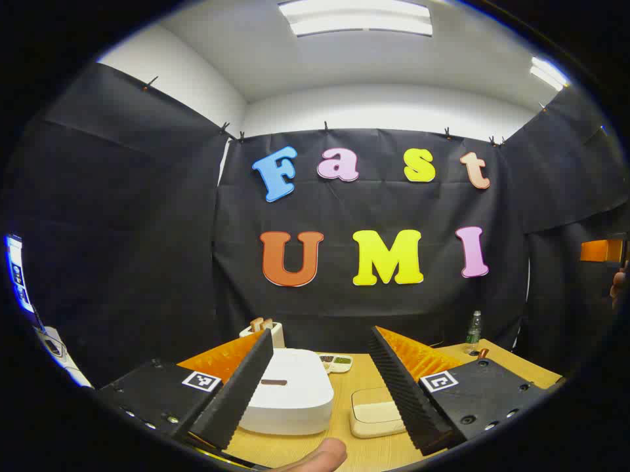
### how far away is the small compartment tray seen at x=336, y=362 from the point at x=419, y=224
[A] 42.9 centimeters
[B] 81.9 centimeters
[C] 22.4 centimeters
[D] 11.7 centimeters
B

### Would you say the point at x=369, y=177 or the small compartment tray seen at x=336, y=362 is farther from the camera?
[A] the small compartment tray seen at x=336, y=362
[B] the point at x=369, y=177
B

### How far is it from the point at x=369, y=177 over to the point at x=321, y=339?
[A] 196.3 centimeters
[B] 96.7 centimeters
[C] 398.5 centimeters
B

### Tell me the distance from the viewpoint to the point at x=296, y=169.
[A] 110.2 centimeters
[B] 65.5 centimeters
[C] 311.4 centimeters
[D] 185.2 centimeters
A

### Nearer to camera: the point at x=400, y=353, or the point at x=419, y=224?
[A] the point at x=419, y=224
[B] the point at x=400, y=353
B

